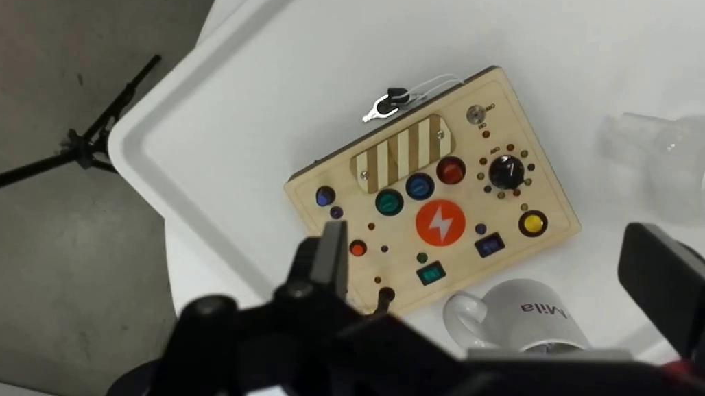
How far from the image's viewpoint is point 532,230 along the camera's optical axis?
0.39 meters

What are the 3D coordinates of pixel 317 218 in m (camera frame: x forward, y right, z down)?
(0.414, -0.028, 0.016)

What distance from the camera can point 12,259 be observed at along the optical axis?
4.654ft

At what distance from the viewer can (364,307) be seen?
1.408ft

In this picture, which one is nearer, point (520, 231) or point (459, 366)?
point (459, 366)

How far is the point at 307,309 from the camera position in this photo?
11.1 cm

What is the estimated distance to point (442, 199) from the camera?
15.52 inches

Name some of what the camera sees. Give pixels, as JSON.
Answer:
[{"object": "orange button", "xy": [357, 249]}]

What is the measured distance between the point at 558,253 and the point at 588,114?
12.1 cm

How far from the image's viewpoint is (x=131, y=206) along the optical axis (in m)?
1.33

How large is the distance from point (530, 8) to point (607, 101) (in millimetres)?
96

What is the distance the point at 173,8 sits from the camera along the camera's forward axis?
1135 millimetres

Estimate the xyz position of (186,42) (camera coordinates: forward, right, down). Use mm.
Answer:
(1152, -372, -350)

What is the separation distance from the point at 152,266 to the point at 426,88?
3.830ft

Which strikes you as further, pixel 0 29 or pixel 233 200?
pixel 0 29

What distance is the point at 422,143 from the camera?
38.0cm

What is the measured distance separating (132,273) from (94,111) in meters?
0.43

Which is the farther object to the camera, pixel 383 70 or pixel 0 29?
pixel 0 29
